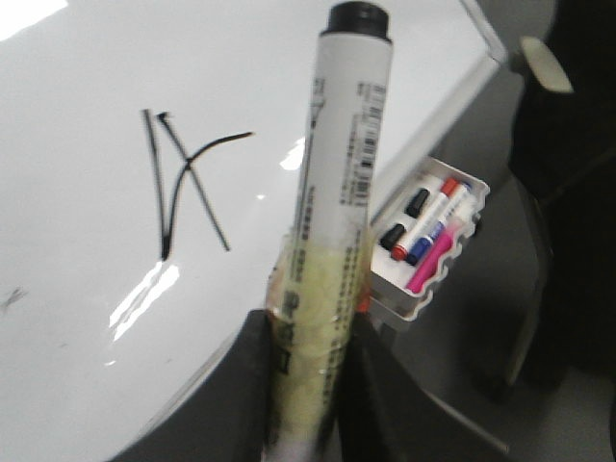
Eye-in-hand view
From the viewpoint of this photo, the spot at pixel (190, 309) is 23.0 centimetres away.
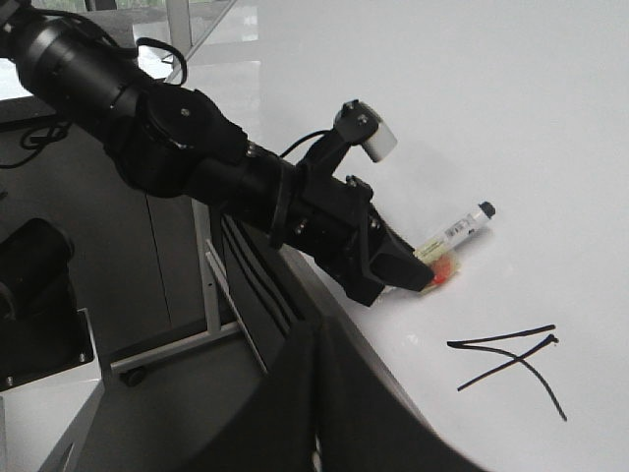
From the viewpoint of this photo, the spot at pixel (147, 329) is 127.6 centimetres away.
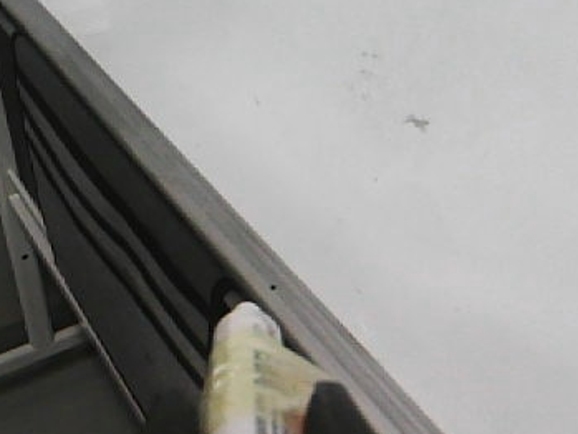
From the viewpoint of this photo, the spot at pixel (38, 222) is 95.4 centimetres away.
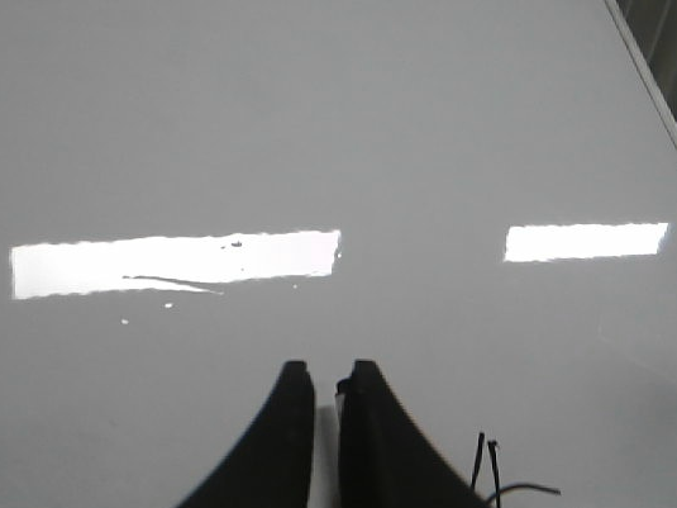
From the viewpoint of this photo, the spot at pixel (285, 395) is 9.7 centimetres away.
